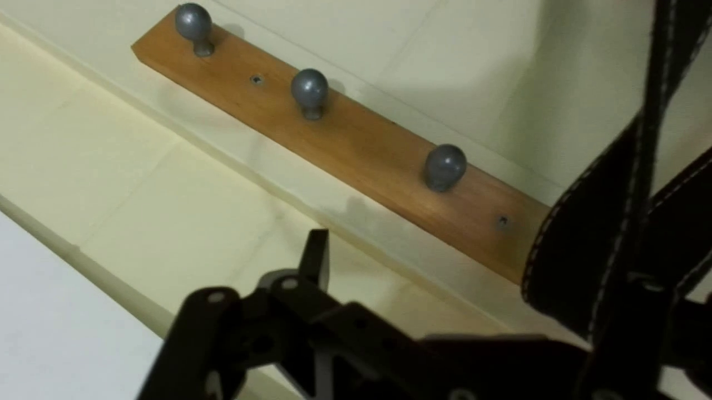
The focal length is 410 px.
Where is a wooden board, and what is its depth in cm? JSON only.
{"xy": [354, 143], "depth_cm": 23.1}
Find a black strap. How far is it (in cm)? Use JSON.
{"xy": [624, 223], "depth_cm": 11.9}
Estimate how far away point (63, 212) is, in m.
0.25
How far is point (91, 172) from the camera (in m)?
0.26
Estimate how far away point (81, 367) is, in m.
0.21
